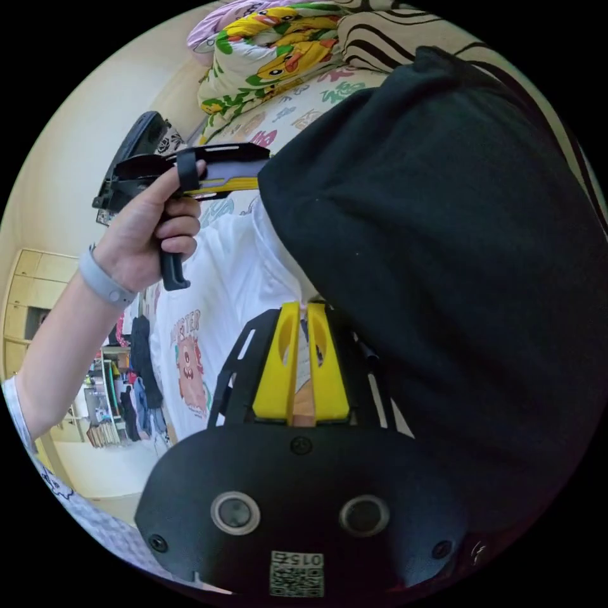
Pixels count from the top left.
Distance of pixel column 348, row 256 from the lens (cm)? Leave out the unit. 9.3
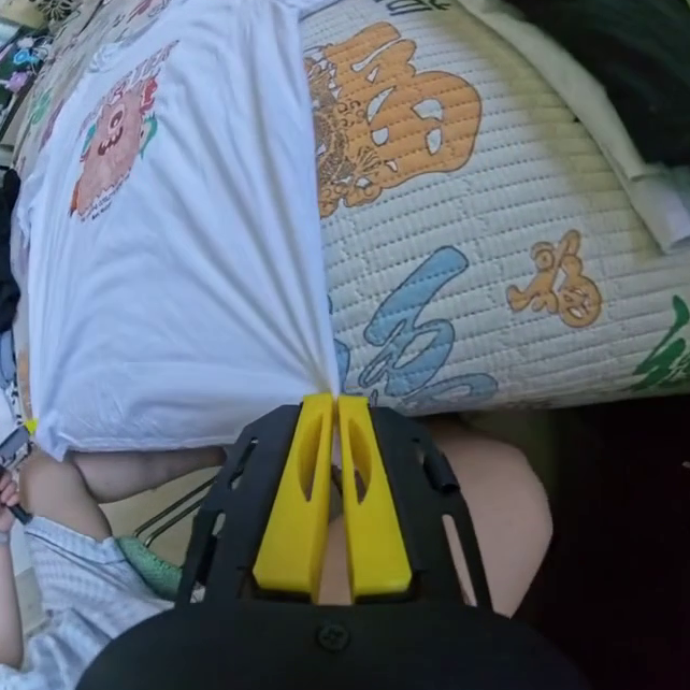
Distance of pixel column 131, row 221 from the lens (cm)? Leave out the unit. 26.8
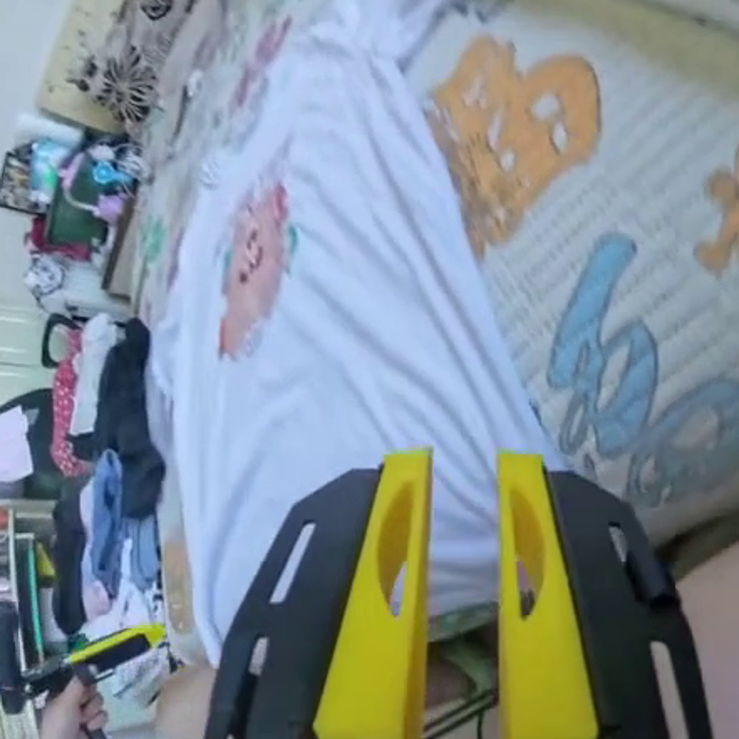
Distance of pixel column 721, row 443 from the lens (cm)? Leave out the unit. 18.0
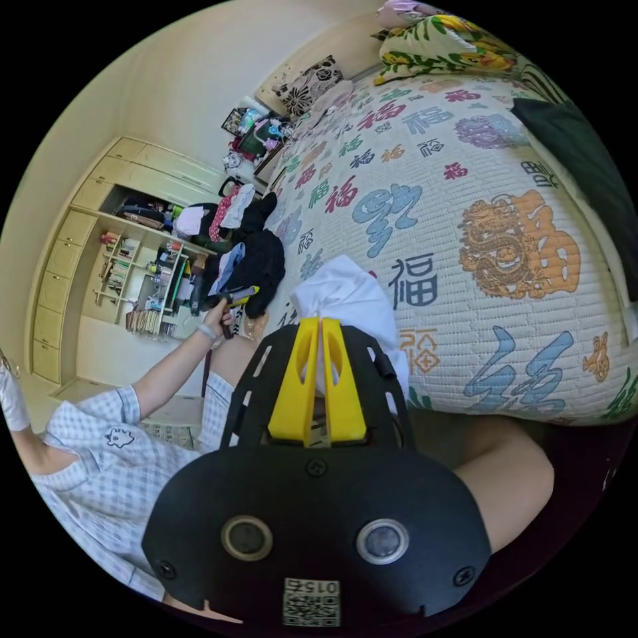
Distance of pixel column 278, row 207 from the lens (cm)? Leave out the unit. 79.5
